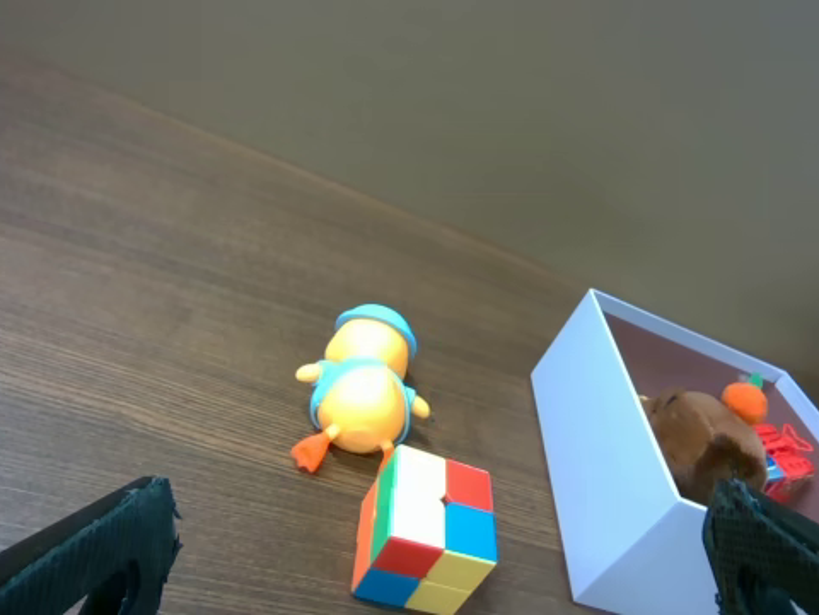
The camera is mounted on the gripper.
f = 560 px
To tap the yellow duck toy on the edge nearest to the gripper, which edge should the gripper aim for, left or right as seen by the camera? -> Right.
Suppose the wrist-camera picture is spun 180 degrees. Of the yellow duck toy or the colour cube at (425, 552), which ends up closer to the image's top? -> The colour cube.
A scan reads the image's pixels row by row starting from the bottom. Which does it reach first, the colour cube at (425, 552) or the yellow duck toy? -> The colour cube.
